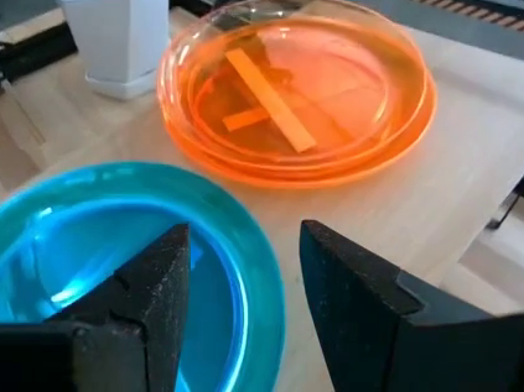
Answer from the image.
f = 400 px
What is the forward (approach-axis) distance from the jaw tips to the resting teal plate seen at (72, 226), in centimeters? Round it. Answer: 8
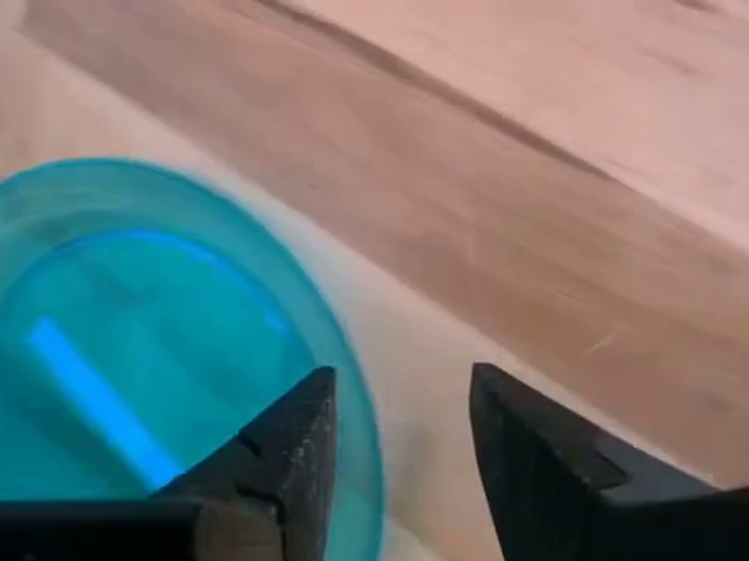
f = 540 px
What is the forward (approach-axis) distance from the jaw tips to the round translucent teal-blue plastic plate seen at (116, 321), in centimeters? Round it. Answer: 5
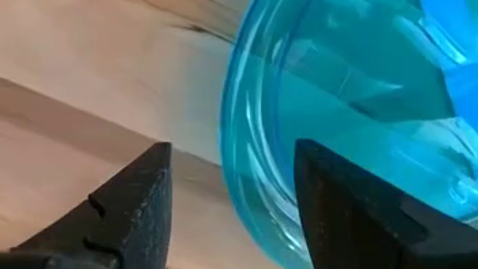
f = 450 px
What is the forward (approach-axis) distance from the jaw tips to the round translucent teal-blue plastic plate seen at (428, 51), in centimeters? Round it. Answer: 4
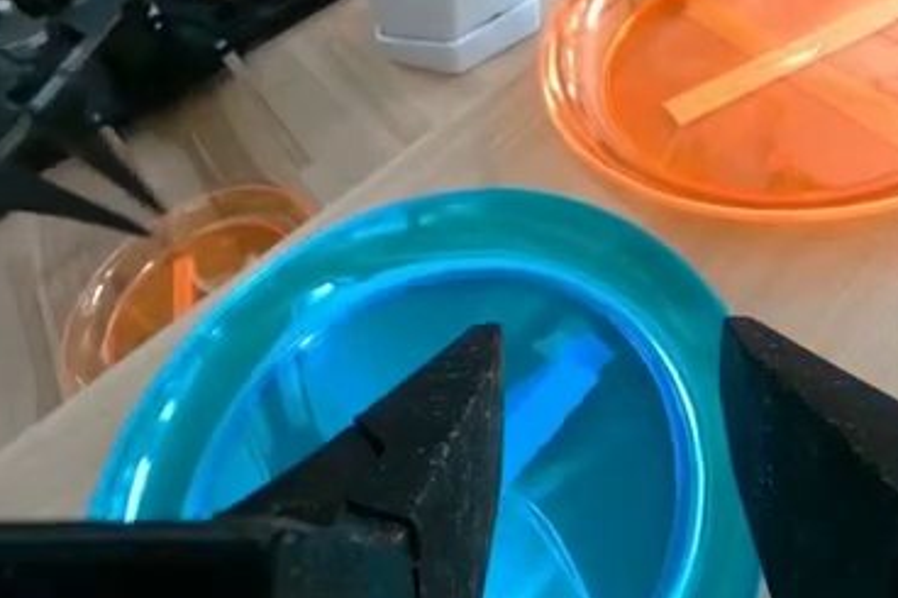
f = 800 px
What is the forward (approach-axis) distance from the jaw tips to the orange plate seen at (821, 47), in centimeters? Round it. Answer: 15
